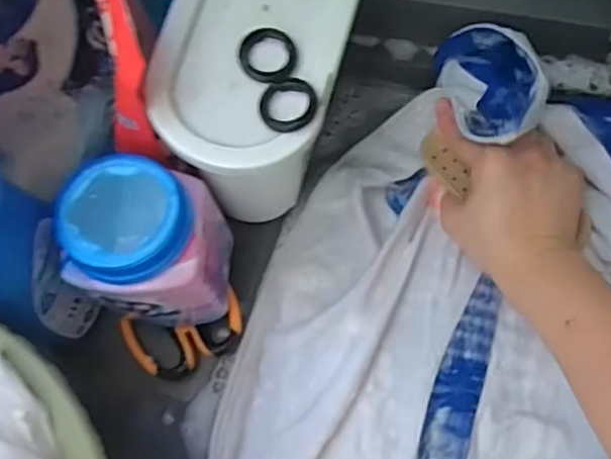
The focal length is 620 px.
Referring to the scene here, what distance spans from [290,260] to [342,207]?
0.201 feet

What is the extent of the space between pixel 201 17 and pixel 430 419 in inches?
12.25

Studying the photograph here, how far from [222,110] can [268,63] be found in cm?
4.0

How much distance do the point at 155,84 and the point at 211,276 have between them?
0.128m

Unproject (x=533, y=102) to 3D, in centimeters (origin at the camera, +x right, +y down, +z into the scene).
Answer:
(14.5, -7.9, 38.6)

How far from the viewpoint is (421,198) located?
0.498 metres

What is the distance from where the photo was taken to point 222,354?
1.516 ft

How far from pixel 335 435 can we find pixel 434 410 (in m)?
0.076

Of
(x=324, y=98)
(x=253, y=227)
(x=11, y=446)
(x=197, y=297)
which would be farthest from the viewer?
(x=253, y=227)

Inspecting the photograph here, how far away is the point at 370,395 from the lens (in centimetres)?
45.0

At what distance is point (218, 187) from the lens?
43.3cm

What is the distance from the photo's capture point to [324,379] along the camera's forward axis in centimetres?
45.7

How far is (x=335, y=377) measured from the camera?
457mm

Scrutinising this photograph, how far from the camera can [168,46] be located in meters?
0.373

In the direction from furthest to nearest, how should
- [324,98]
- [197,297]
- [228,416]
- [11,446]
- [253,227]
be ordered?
[253,227] → [228,416] → [197,297] → [324,98] → [11,446]

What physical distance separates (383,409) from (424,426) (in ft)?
0.107

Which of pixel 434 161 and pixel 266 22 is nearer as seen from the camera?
pixel 266 22

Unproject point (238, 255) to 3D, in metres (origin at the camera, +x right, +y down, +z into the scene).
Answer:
(-0.049, 0.021, 0.483)

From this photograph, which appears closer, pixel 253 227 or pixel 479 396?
pixel 479 396

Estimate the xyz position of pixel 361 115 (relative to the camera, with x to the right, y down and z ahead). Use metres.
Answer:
(0.050, -0.097, 0.542)

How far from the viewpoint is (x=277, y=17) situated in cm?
38.2

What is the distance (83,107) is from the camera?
467mm

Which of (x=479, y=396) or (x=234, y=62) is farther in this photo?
(x=479, y=396)
